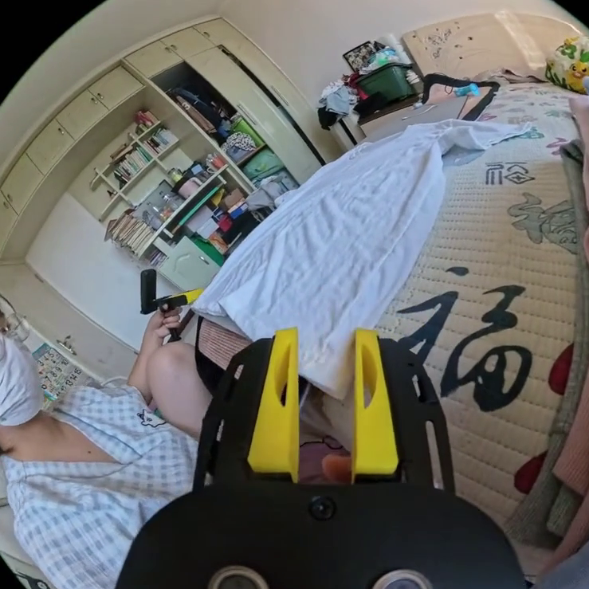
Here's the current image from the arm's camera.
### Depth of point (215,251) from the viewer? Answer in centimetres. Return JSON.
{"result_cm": 267.6}

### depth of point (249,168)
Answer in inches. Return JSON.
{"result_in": 101.2}

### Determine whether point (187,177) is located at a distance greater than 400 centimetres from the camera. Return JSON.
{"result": false}

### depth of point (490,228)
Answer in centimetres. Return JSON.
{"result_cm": 16.4}

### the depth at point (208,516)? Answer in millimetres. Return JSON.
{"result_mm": 34}

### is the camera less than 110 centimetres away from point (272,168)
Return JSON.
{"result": false}

